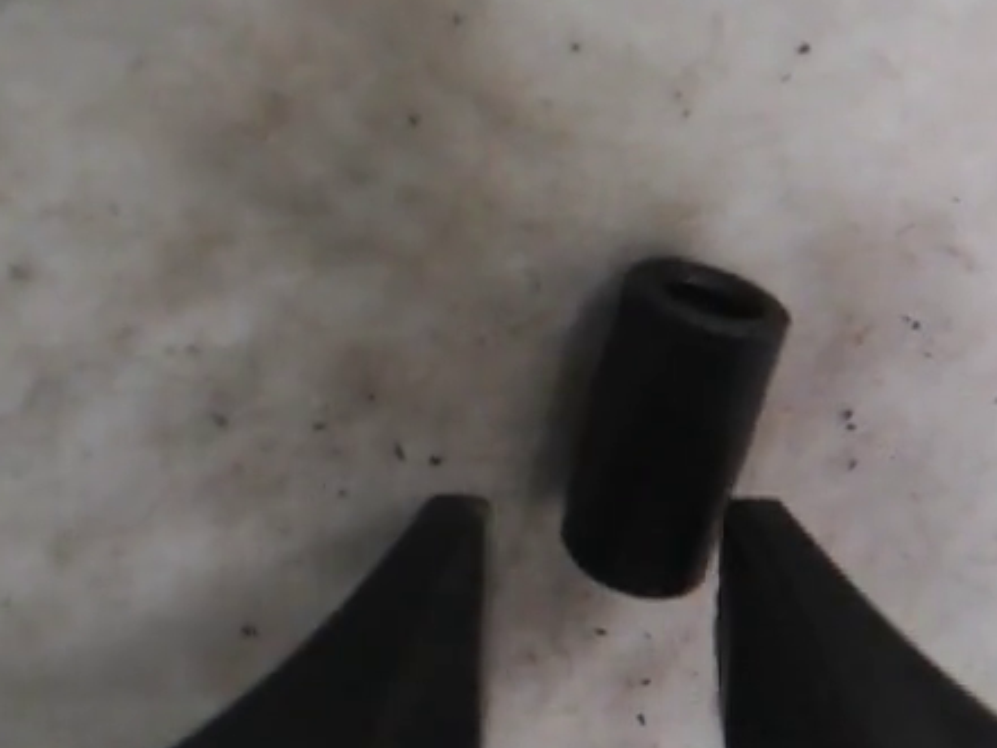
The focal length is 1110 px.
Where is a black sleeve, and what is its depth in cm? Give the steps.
Location: (677, 423)
Endpoints: (610, 588), (715, 268)
Span in pixels = √((715 − 610)² + (588 − 268)²) = 337 px
Real span ≈ 3.7 cm
Distance = focal length × real span / span in pixels = 1110 × 3.7 / 337 = 12.2 cm
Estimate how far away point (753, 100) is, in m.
0.119
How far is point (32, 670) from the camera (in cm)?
10.8
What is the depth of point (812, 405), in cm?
14.7
